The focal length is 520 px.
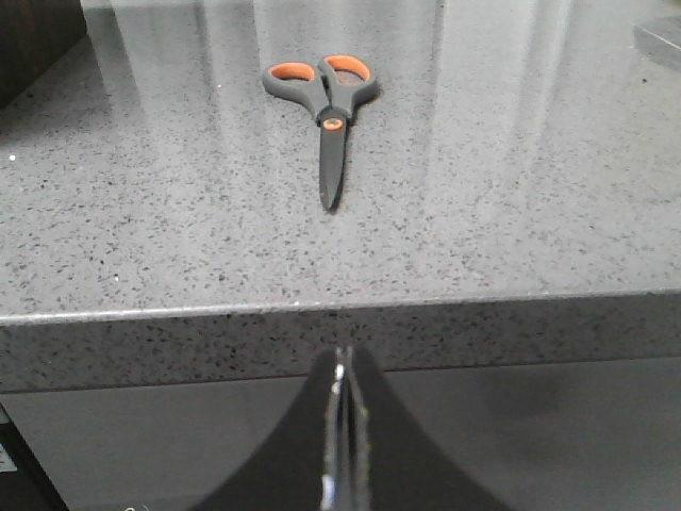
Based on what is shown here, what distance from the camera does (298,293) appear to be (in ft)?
0.660

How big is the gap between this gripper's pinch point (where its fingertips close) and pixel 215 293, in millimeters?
99

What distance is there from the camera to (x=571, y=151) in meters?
0.292

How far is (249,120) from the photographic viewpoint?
0.330m

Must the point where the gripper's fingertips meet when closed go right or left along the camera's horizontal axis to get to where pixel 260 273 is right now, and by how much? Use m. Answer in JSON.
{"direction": "left", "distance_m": 0.035}

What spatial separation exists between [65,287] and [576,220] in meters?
0.218

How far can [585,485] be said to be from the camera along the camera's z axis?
0.880 feet

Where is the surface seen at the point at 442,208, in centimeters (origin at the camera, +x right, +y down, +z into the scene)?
(4.6, -1.7, 24.8)

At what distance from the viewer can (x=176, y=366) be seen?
209mm

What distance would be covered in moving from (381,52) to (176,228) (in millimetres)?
273

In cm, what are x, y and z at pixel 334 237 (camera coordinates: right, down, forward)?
(-0.4, -0.3, 23.0)

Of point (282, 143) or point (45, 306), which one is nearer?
point (45, 306)

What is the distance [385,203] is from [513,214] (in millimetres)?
59

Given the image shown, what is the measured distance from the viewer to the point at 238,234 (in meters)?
0.232

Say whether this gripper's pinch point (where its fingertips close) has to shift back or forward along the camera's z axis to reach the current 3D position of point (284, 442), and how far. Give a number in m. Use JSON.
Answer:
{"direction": "back", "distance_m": 0.039}

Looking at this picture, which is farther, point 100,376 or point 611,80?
point 611,80

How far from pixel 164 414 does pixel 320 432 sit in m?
0.167

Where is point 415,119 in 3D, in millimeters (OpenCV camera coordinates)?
(45, -79, 329)

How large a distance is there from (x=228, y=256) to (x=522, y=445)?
163 millimetres

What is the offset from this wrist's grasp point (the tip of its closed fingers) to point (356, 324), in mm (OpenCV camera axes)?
(4, -1, 84)

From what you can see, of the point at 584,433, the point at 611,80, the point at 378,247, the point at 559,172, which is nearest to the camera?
the point at 378,247

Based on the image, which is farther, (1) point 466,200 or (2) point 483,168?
(2) point 483,168

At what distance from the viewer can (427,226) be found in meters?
0.237

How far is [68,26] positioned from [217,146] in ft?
0.782

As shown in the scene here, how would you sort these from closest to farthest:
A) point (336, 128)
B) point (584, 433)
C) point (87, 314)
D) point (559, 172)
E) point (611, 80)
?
point (87, 314) → point (584, 433) → point (559, 172) → point (336, 128) → point (611, 80)

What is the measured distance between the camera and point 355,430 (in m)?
0.085

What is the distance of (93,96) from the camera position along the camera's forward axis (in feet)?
1.182
